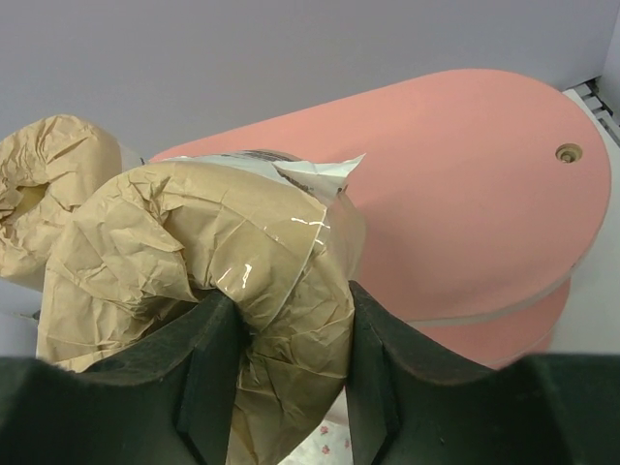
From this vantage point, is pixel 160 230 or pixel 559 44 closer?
pixel 160 230

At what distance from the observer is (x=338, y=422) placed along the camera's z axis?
496 millimetres

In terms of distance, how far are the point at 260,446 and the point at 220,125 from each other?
20.07 inches

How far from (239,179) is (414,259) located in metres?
0.156

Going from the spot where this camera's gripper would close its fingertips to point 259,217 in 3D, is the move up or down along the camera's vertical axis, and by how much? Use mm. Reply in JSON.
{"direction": "up", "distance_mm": 22}

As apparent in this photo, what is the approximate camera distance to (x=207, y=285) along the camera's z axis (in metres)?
0.123

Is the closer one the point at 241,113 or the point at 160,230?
the point at 160,230

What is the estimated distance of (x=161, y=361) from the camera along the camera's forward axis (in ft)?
0.236

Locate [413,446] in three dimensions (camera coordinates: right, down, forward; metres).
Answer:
(0.015, 0.032, 0.063)

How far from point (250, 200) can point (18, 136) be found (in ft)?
0.733

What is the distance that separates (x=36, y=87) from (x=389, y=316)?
525 mm

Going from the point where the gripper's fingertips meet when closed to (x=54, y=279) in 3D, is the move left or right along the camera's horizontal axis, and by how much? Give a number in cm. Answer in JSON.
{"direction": "left", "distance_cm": 7.3}

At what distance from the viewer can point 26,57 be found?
1.429ft

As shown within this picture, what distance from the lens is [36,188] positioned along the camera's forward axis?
23.9 centimetres

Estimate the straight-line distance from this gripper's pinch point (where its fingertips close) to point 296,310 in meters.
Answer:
0.031

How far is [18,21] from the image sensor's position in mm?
403

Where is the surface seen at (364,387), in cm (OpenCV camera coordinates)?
(1.2, 3.3, 8.9)

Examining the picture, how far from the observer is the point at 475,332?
0.376 meters

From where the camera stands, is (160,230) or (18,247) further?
(18,247)

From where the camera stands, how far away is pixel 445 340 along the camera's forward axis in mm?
383

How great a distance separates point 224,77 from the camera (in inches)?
20.15

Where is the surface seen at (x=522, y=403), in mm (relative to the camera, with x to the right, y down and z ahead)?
(18, 14, 35)

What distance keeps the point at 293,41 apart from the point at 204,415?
1.586 ft

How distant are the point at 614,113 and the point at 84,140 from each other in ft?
2.341

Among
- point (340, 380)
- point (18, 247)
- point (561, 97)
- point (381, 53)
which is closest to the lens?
point (340, 380)

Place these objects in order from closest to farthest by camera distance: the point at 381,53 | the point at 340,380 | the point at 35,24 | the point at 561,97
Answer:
the point at 340,380 → the point at 561,97 → the point at 35,24 → the point at 381,53

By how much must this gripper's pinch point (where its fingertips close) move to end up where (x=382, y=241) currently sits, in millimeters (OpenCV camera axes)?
(52, -12, 117)
